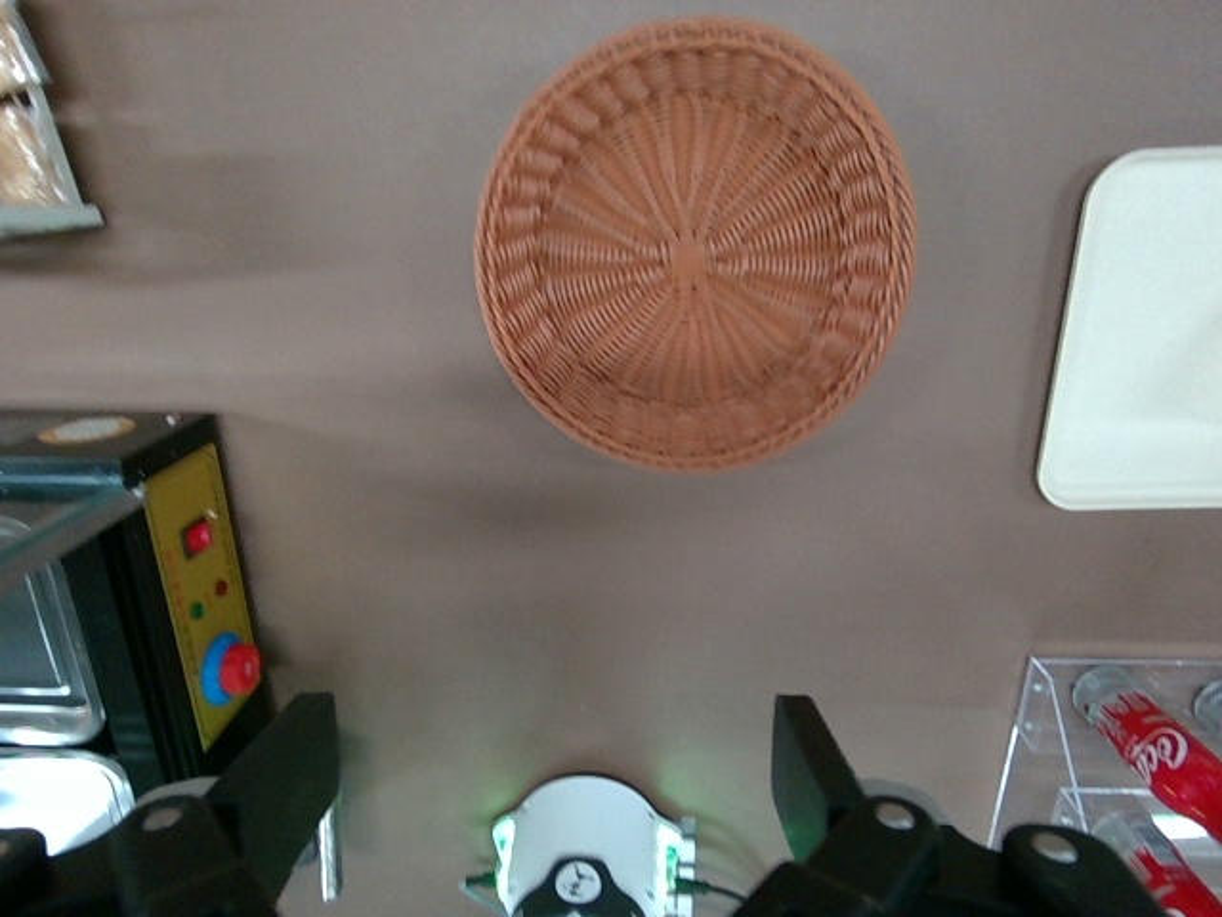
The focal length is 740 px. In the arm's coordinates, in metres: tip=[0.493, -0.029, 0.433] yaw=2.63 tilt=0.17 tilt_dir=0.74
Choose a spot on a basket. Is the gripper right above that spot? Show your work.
Basket: at (694, 237)
Where the gripper would land: (627, 357)
Offset right in the image ≈ 0.048 m
Offset up in the image ≈ 0.086 m
Image right, in the arm's axes = (cos(yaw), sin(yaw)) = (cos(2.63), sin(2.63)) = (-0.872, 0.490)
Image up, in the arm's axes = (-sin(yaw), cos(yaw)) = (-0.490, -0.872)
Move = offset right × image right + offset up × image up = 0.048 × (-0.872, 0.490) + 0.086 × (-0.490, -0.872) = (-0.084, -0.051) m
Target = tip + move = (0.493, -0.029) + (-0.084, -0.051) = (0.409, -0.080) m
Length of the move = √((-0.084)² + (-0.051)²) = 0.098 m
Lined up (within 0.02 m)? 0.098 ≥ 0.02, so no
